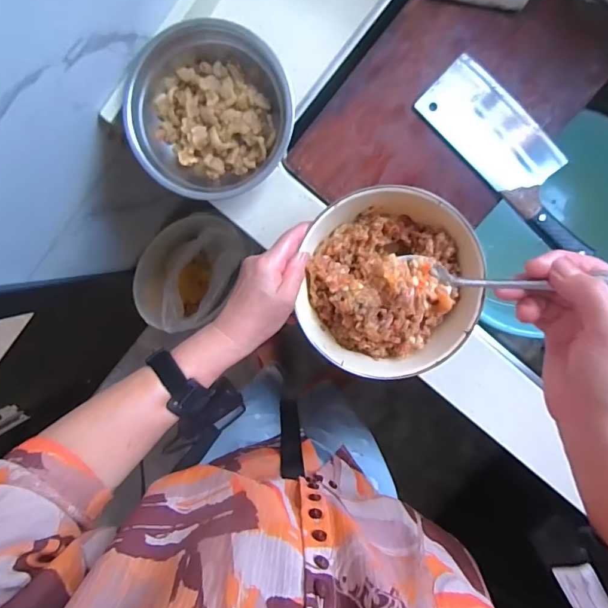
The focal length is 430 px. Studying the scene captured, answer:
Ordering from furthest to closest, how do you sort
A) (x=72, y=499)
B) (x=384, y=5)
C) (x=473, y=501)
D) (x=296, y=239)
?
(x=473, y=501)
(x=384, y=5)
(x=296, y=239)
(x=72, y=499)

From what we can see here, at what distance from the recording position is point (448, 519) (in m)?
1.315

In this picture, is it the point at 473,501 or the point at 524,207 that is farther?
the point at 473,501

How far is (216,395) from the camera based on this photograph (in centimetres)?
43.7

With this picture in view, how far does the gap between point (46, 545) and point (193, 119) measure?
43.7 cm

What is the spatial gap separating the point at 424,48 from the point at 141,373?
48.7cm

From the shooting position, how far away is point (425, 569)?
0.975ft

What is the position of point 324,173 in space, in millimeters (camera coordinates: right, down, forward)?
(26, -164, 537)

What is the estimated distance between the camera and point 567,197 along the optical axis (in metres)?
0.679

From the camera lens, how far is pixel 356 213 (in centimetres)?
48.9

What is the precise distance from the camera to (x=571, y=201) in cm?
67.7

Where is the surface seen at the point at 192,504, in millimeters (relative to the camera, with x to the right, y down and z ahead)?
(-85, 153, 326)

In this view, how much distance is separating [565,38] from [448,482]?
120.4cm

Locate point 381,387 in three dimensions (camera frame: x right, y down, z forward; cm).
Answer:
(25.8, 27.7, 142.8)

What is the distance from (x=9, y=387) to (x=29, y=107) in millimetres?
1484

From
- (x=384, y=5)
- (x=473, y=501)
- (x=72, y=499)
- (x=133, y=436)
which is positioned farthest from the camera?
(x=473, y=501)

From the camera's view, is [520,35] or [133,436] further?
[520,35]

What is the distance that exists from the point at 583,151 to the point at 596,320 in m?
0.512

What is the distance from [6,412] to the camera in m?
1.422

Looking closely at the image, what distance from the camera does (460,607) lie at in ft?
0.867

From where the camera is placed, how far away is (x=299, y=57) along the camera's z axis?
505 mm

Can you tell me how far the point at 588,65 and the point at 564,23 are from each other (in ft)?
0.185

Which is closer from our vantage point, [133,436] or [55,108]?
[133,436]
